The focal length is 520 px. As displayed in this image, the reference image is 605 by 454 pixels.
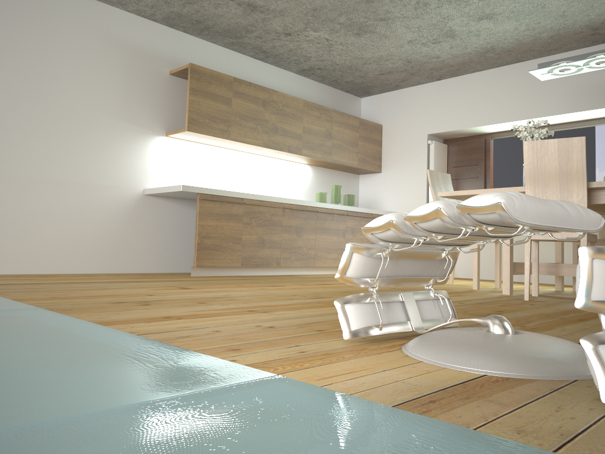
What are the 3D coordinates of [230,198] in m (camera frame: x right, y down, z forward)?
(-0.68, -0.12, 4.94)

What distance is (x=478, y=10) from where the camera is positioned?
467 cm

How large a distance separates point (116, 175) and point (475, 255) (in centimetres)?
323

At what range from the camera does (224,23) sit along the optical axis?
5115 mm

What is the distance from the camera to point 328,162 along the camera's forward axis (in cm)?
641

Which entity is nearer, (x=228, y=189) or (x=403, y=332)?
(x=403, y=332)

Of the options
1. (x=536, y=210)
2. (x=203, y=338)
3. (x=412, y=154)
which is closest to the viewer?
(x=536, y=210)

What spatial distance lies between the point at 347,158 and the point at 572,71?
297cm

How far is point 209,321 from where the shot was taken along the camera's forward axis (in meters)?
1.92

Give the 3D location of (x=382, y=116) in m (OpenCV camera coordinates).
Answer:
(1.10, -1.29, 7.17)

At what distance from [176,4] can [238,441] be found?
4.69 metres

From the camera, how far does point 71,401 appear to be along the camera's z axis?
91 cm

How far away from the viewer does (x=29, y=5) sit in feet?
14.2

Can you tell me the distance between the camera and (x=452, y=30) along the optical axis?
16.7ft

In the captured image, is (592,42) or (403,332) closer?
(403,332)

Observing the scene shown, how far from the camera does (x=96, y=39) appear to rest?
471 cm

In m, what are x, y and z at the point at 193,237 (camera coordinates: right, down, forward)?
(-1.12, 0.27, 5.39)

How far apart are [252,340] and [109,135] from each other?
3.74 metres

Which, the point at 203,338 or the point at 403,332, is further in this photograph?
the point at 403,332

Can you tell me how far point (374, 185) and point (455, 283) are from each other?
2476mm

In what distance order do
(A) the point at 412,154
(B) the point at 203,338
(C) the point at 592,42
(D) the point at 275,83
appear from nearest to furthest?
(B) the point at 203,338 → (C) the point at 592,42 → (D) the point at 275,83 → (A) the point at 412,154

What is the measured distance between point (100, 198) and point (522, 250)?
4370mm

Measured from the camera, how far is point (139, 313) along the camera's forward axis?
2097 millimetres
